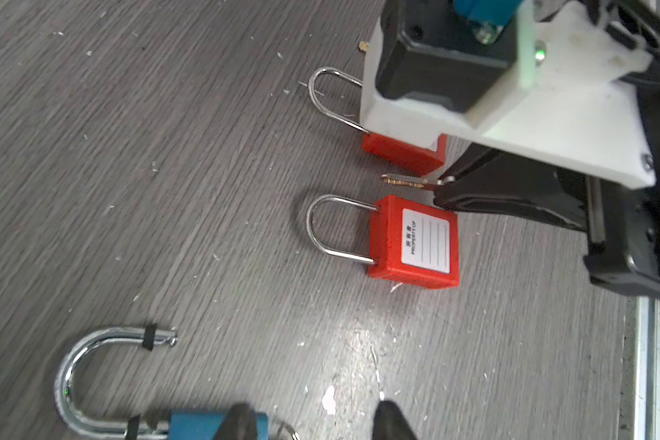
If you compare how far the steel shackle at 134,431 and the small red plastic padlock at 414,230 are from the gripper's fingertips, which one is farther?
Answer:
the small red plastic padlock
Is the blue padlock at 189,429 sitting left or right of the small red plastic padlock at 414,230 in the photo?
Answer:
left
Ignoring horizontal offset, is the blue padlock at 189,429 down or up from the small red plastic padlock at 414,230 in the frame?
Answer:
down
